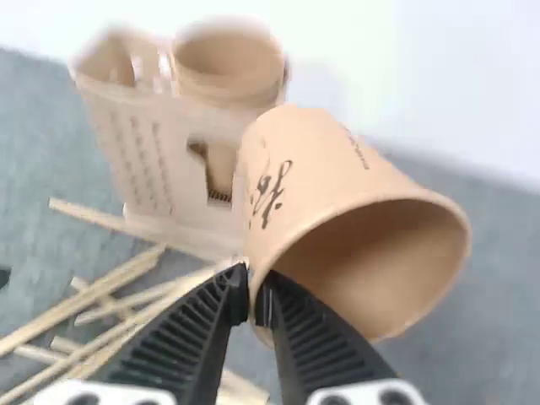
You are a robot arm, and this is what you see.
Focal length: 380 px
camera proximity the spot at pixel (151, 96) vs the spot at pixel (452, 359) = spot at pixel (151, 96)
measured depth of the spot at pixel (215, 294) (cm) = 11.3
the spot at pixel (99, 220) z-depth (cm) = 35.9
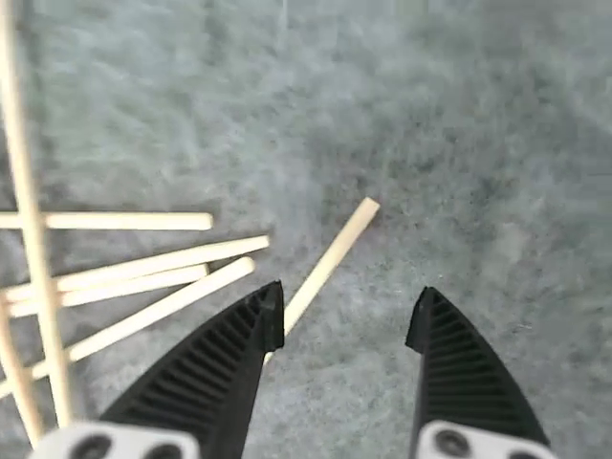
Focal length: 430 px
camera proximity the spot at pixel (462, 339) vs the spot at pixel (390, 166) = spot at pixel (462, 339)
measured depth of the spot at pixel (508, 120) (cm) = 13.4
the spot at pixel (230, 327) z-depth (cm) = 10.8
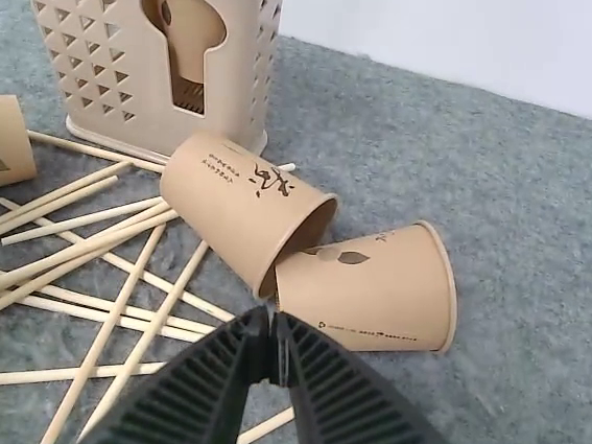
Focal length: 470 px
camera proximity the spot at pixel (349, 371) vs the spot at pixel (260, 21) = spot at pixel (349, 371)
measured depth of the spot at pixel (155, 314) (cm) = 26.3
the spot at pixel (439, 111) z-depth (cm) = 41.9
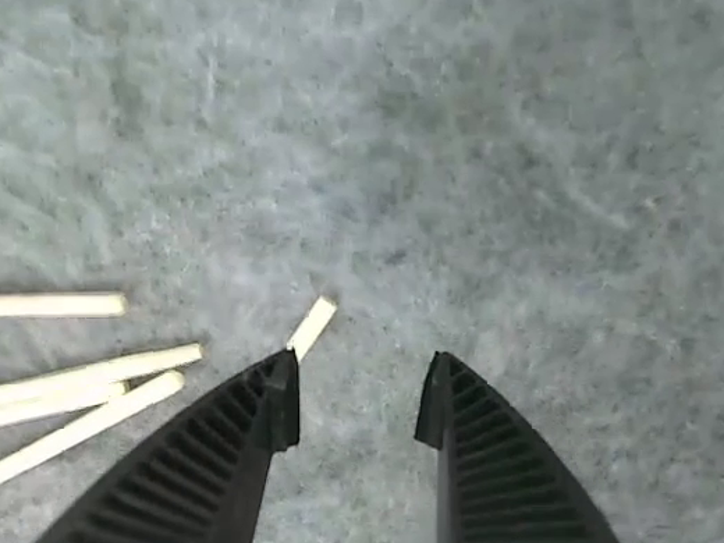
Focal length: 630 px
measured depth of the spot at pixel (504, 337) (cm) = 16.7
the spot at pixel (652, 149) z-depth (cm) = 15.7
